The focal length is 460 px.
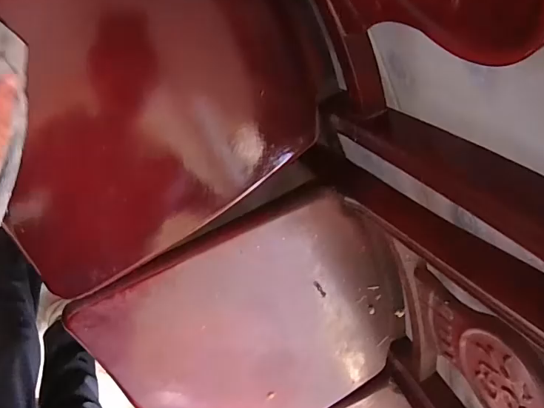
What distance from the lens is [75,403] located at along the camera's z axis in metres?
0.661

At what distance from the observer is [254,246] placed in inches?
21.67

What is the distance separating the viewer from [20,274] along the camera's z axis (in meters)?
0.588

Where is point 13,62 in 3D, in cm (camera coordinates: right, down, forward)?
(-24.6, -14.1, 37.6)

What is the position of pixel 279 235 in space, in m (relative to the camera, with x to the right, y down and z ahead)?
(0.010, 0.038, 0.559)

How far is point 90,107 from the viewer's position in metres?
0.952

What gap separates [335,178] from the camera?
603 millimetres

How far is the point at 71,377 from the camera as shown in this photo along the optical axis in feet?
2.394

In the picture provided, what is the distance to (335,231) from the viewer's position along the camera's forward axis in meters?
0.585

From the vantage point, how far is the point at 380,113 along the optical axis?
18.05 inches

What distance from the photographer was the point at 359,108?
0.456m
